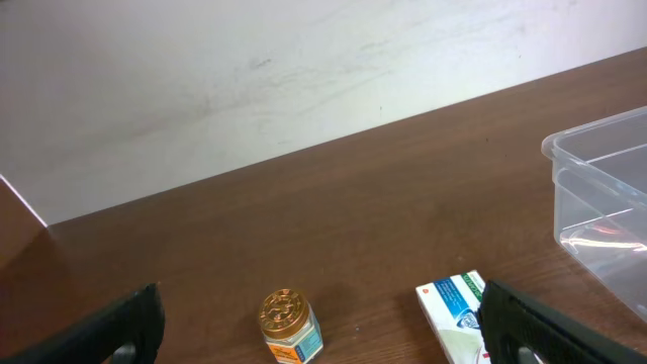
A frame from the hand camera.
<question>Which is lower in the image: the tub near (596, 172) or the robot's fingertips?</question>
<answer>The robot's fingertips.</answer>
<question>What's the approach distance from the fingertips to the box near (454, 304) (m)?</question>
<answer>Around 0.105 m.</answer>
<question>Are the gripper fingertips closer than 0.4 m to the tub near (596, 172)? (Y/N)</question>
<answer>Y.</answer>
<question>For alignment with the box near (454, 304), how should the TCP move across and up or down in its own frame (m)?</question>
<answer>Right by 0.096 m, then down by 0.113 m.</answer>
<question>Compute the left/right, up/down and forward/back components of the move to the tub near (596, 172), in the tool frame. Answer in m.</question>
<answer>Right by 0.192 m, then down by 0.021 m, then forward by 0.138 m.</answer>
